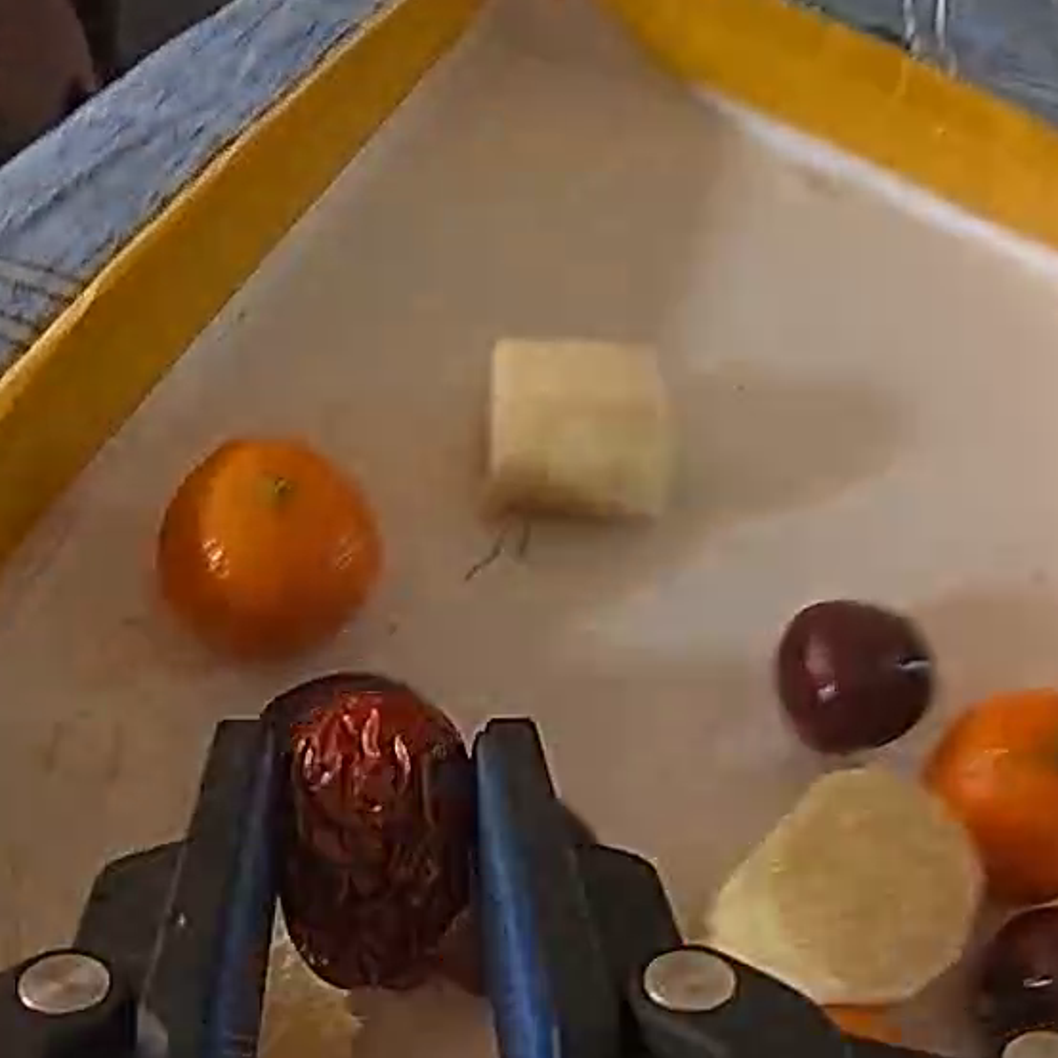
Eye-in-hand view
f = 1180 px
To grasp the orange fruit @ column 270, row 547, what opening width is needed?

Approximately 3.4 cm.

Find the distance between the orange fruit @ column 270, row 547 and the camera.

Approximately 17.8 cm.

